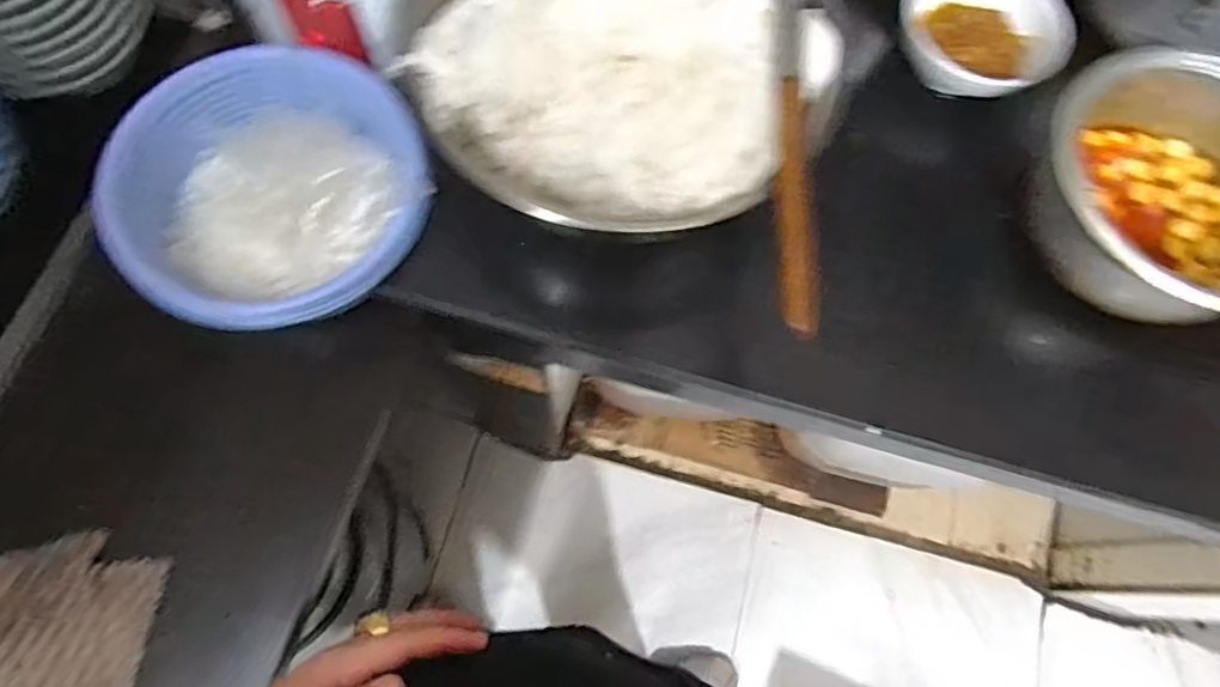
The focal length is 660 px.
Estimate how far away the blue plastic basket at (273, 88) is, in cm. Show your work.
Edges: (91, 186), (433, 186)
Actual span ~ 35.5 cm
Apparent span = 433 - 91 = 342 px
Distance from the camera = focal length * actual span / apparent span = 660 * 35.5 / 342 = 68.5 cm
